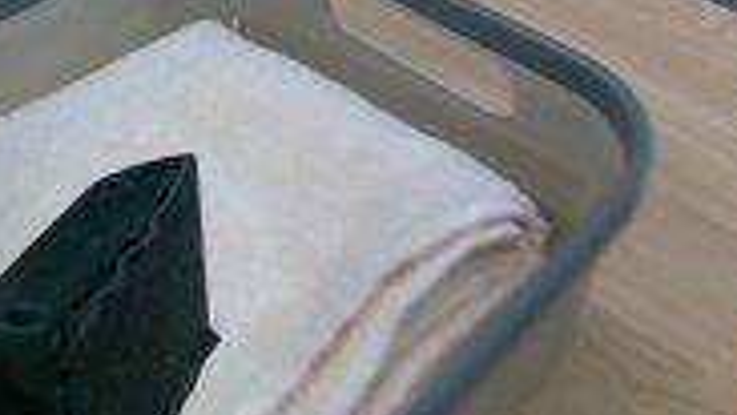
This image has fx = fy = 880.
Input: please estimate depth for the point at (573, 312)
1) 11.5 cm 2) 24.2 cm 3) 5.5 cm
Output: 2)
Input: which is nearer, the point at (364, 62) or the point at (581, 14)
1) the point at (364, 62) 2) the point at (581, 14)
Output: 1)
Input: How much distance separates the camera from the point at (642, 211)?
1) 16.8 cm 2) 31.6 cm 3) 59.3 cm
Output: 2)
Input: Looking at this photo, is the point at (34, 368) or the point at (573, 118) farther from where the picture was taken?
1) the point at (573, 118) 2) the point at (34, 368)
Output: 1)
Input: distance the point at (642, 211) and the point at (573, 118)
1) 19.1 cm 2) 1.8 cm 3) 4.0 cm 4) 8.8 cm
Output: 4)
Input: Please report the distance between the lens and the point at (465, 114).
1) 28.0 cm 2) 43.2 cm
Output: 1)
